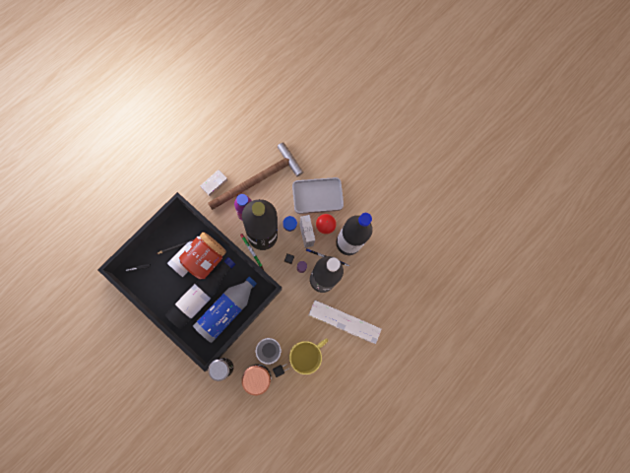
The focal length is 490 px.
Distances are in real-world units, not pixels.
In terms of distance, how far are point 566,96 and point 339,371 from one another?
116.0 centimetres

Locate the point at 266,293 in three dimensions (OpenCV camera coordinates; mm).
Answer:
(-140, 163, 1418)

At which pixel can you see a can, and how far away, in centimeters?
(220, 369), 124.0 centimeters

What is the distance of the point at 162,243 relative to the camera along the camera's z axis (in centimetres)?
142.6

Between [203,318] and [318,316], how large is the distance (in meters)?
0.315

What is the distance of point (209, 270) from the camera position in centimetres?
131.5

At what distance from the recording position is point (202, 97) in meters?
1.531

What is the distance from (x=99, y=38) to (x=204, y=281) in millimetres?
853

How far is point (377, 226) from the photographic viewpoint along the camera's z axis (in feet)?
4.874

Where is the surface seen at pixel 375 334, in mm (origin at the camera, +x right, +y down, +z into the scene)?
(170, 275, 1380)

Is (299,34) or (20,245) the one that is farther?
(299,34)

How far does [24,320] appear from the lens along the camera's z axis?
135.8cm

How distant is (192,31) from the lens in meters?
1.576

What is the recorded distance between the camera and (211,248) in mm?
1294

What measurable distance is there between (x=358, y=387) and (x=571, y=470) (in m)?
0.638

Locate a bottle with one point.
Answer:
(326, 274)

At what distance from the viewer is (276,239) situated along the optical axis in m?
1.426

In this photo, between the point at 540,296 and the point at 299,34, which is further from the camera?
the point at 299,34

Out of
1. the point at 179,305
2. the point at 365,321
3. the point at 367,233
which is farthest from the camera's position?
the point at 365,321
